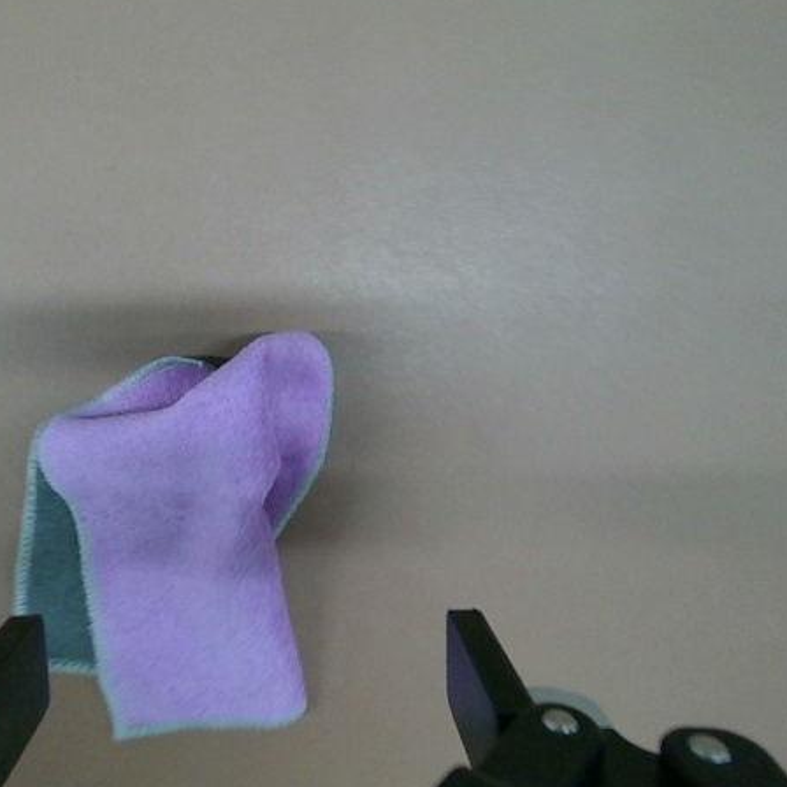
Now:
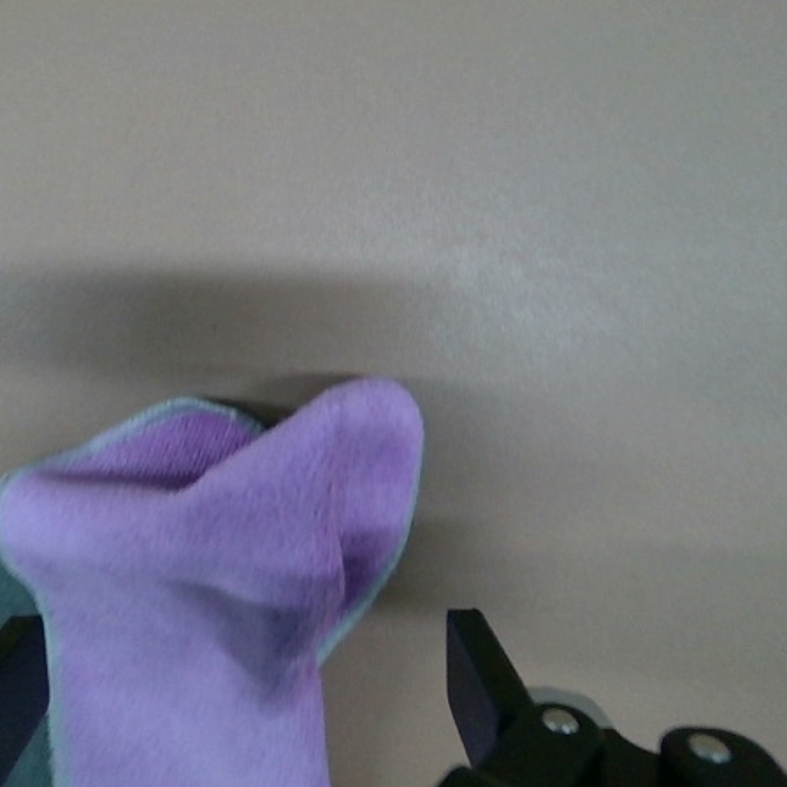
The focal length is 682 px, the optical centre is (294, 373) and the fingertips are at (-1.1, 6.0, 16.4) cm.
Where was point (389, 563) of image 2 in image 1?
[316, 460]
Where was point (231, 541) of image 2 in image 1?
[204, 433]
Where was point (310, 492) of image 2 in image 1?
[251, 398]
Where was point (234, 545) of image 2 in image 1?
[206, 435]
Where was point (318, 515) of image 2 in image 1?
[258, 414]
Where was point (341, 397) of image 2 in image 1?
[267, 340]
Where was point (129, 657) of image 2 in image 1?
[141, 542]
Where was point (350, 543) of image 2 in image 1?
[287, 445]
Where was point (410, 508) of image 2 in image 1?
[327, 420]
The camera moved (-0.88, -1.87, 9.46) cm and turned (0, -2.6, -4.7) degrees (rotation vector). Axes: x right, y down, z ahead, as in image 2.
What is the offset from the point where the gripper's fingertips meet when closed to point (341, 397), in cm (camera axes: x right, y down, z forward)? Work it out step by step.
Same point in image 1: (267, 340)
Lens distortion: small
With the camera's turn undone = (267, 340) rotated by (0, 2.6, 4.7) degrees = (301, 339)
Disparity in y = 339 - 397 = -58 px
Pixels from centre = 339 - 373 = -34 px
Depth = (focal length × move down - pixels from centre × move ahead) / disparity = (682 × (-1.87) - (-34) × 9.46) / (-58) = (-1275.34 - (-321.64)) / (-58) = -953.7 / (-58) = 16.4 cm
Right of the camera = (x - centre x) × depth / focal length = (341 - 294) × 16.4 / 682 = 1.1 cm
Down from the camera = (y - centre y) × depth / focal length = (397 - 373) × 16.4 / 682 = 0.6 cm
From the fingertips = (right, down, depth) - fingertips = (1.1, 0.6, 16.4) - (-1.1, 6.0, 16.4) = (2.2, -5.4, 0.0) cm
If I closed now, would that point be between the fingertips? no
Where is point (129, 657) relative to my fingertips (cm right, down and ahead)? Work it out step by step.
Same point in image 1: (141, 542)
Lens distortion: small
With the camera's turn undone = (141, 542) rotated by (0, 2.6, 4.7) degrees = (160, 529)
Disparity in y = 529 - 657 = -128 px
Pixels from centre = 529 - 373 = 156 px
Depth = (focal length × move down - pixels from centre × move ahead) / disparity = (682 × (-1.87) - 156 × 9.46) / (-128) = (-1275.34 - 1475.76) / (-128) = -2751.1 / (-128) = 21.5 cm
Right of the camera = (x - centre x) × depth / focal length = (129 - 294) × 21.5 / 682 = -5.2 cm
Down from the camera = (y - centre y) × depth / focal length = (657 - 373) × 21.5 / 682 = 9.0 cm
From the fingertips = (right, down, depth) - fingertips = (-5.2, 9.0, 21.5) - (-1.1, 6.0, 16.4) = (-4.1, 3.0, 5.1) cm
If I closed now, would that point be between the fingertips? no
